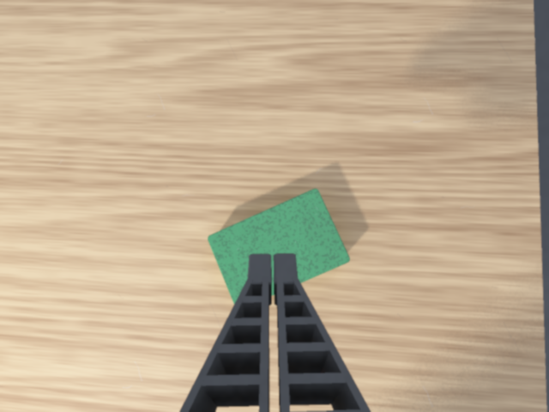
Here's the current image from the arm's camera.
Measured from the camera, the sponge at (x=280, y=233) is 23.1 cm away.
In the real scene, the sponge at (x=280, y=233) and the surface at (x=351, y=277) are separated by 8.5 cm, point to point.
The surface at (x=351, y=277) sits 25.1 cm from the camera.
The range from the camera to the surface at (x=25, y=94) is 28.9 cm.
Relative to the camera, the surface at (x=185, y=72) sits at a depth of 27.9 cm.
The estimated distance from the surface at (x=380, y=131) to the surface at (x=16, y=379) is 45.0 cm.
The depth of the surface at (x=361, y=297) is 24.9 cm.
